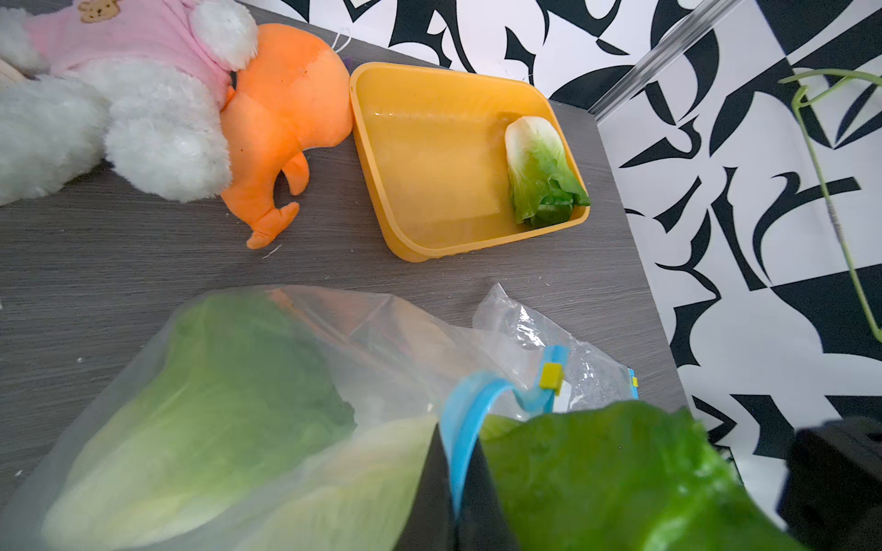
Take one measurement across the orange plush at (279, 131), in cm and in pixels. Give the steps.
True size ≈ 19.1 cm
Edge pixels: (238, 217), (323, 41)
Size in pixels = sqrt((323 - 238)^2 + (217 - 41)^2) = 195 px
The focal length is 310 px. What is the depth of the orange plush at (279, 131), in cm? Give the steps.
Distance from the camera = focal length * true size / size in pixels = 310 * 19.1 / 195 = 30.4 cm
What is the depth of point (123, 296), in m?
0.268
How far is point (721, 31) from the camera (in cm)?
55.7
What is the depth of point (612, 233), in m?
0.629
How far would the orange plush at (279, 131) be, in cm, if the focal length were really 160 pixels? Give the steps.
Distance from the camera = focal length * true size / size in pixels = 160 * 19.1 / 195 = 15.7 cm
